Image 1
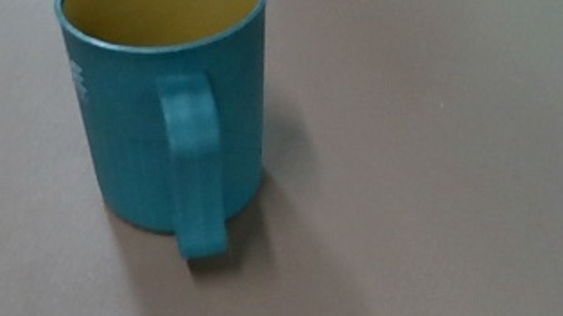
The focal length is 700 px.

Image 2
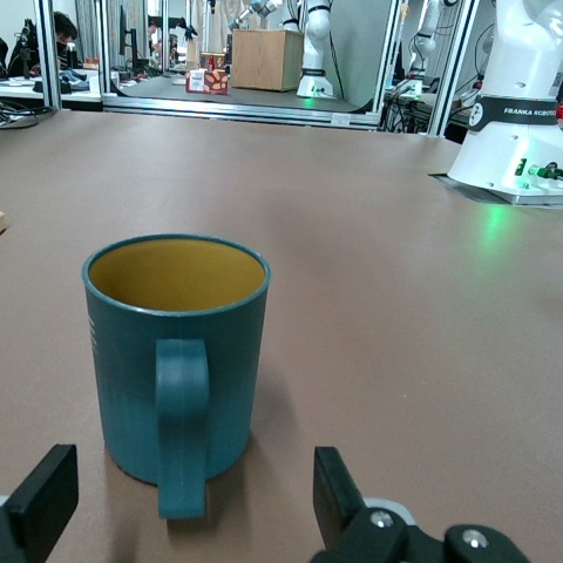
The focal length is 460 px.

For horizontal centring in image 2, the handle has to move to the right.
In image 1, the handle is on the left.
